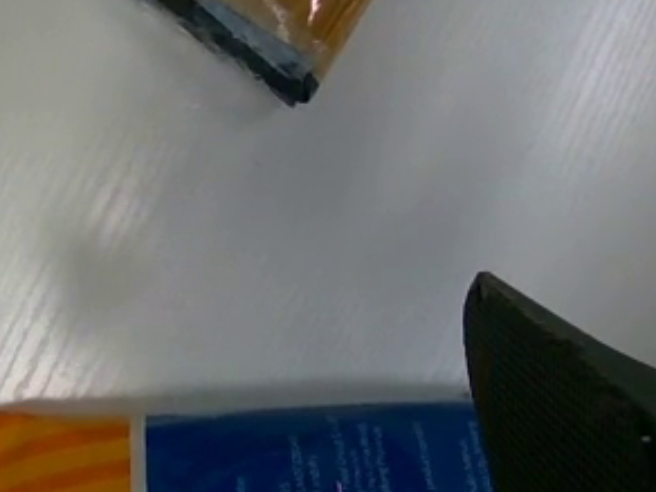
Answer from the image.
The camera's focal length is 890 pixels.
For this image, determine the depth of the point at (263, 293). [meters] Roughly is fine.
0.31 m, roughly.
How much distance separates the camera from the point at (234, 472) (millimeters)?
The point at (234, 472) sits about 269 mm away.
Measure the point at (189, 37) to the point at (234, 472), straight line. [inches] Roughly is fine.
Just about 6 in.
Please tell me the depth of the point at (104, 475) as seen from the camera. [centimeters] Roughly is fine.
About 27 cm from the camera.
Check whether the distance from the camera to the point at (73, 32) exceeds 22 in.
No
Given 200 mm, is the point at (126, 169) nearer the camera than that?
No
